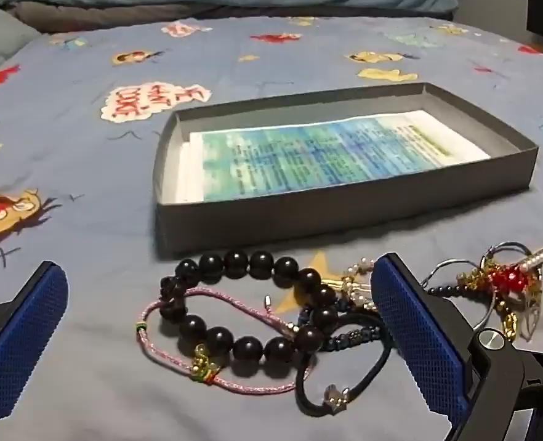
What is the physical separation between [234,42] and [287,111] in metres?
0.511

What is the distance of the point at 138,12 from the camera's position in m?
1.045

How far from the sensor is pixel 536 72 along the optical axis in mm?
595

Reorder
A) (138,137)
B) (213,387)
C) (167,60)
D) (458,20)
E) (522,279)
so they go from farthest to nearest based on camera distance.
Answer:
(458,20) > (167,60) > (138,137) > (522,279) > (213,387)

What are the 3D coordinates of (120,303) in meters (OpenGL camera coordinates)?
(-0.082, -0.049, -0.197)

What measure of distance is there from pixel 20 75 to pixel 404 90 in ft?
2.250

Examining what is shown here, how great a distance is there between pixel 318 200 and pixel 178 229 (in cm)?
8.5

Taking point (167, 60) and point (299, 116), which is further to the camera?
point (167, 60)

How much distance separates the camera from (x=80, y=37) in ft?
2.866

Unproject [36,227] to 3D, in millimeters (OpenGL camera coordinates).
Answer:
(-170, -11, -240)

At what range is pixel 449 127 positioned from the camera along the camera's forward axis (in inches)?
14.61

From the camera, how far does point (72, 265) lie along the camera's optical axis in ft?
0.701

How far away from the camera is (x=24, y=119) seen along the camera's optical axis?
418 millimetres

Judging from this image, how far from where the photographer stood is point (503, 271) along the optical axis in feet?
0.667

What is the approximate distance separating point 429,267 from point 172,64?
58.6 centimetres

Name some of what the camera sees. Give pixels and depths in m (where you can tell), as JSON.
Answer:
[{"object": "gray box", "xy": [343, 206], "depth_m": 0.232}, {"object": "black bead bracelet", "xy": [250, 310]}]

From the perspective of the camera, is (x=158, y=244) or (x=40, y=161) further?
(x=40, y=161)

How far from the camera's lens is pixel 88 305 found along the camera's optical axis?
191mm
